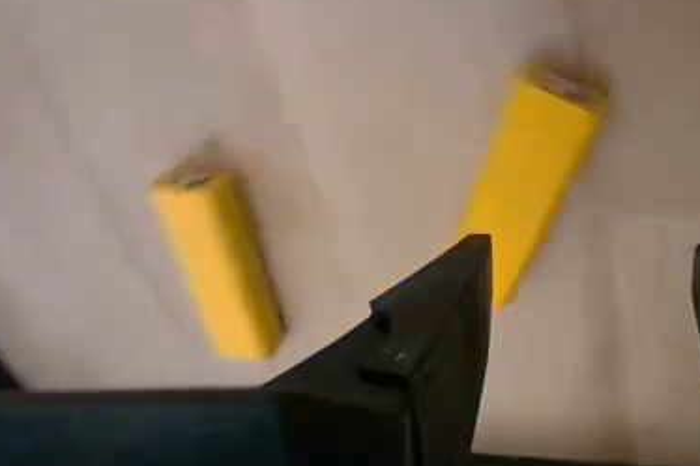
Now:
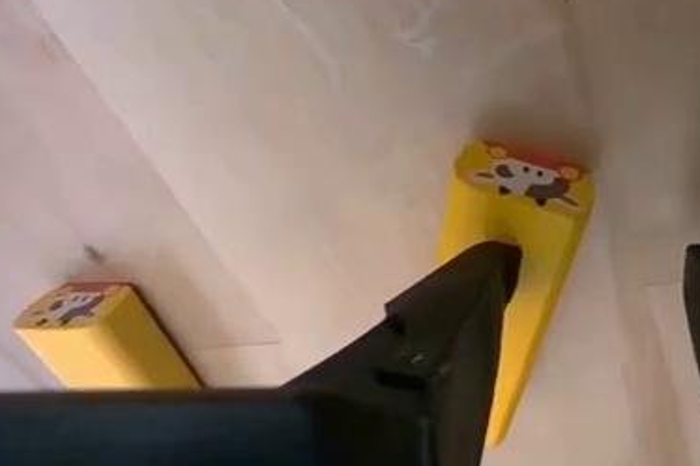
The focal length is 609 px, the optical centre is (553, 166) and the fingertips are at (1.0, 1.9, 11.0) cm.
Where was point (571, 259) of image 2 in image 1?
[580, 160]
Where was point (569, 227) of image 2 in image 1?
[584, 132]
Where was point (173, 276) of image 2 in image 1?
[269, 169]
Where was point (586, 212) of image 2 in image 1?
[597, 122]
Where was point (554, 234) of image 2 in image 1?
[573, 134]
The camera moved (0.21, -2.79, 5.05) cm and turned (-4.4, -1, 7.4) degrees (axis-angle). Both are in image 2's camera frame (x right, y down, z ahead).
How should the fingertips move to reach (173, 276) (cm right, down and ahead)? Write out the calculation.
Match in image 1: (269, 169)
Lens distortion: small
With the camera's turn undone = (269, 169) rotated by (4.4, 1, -7.4) degrees = (281, 158)
Shift in y = 158 - 276 = -118 px
Pixels from centre = 158 - 166 = -8 px
Depth = (focal length * move down - pixels from centre * move ahead) / shift = (609 * (-2.79) - (-8) * 5.05) / (-118) = (-1699.11 - (-40.4)) / (-118) = -1658.71 / (-118) = 14.1 cm
Right of the camera = (x - centre x) * depth / focal length = (173 - 553) * 14.1 / 609 = -8.8 cm
Down from the camera = (y - centre y) * depth / focal length = (276 - 166) * 14.1 / 609 = 2.5 cm
Offset = (right, down, depth) - fingertips = (-8.8, 2.5, 14.1) - (1.0, 1.9, 11.0) = (-9.8, 0.6, 3.1) cm
If I closed now, would that point be between the fingertips? no
